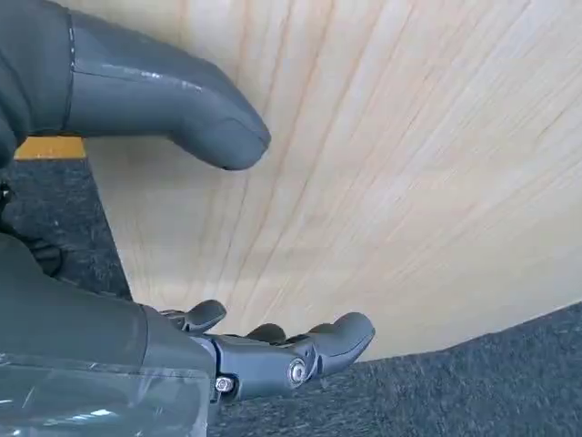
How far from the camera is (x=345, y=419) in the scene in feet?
2.636

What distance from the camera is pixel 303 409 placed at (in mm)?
785

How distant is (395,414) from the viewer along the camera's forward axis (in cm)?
84.4

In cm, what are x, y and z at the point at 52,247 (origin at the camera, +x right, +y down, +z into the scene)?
(-45.1, 5.4, 71.5)

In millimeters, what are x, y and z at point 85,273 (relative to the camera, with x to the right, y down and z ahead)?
(-391, 105, 725)

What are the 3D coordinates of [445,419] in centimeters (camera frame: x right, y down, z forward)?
(33.8, 44.2, 87.7)

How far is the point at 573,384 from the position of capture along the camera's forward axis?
103.8 centimetres

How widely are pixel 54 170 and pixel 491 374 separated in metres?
1.098

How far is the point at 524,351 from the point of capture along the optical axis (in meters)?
1.033

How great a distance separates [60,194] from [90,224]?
8.8 cm

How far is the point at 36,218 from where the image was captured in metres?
0.731

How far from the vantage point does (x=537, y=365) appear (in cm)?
102.8

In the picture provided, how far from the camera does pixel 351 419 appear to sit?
807 mm

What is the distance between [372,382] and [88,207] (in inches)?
27.72

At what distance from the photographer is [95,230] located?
0.763 meters
